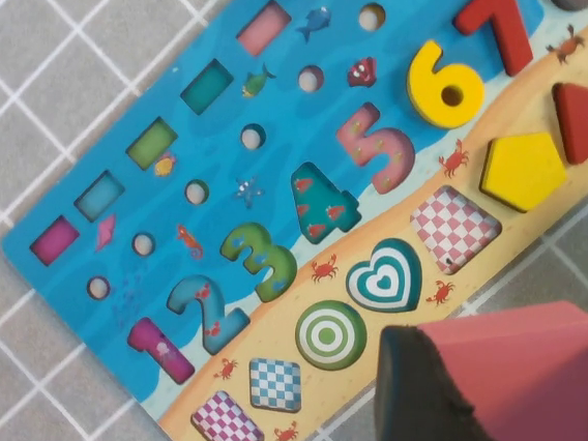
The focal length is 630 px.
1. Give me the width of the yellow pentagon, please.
roughly 3.5 cm
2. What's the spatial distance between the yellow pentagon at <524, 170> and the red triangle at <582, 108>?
roughly 3.6 cm
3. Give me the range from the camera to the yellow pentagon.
roughly 28.2 cm
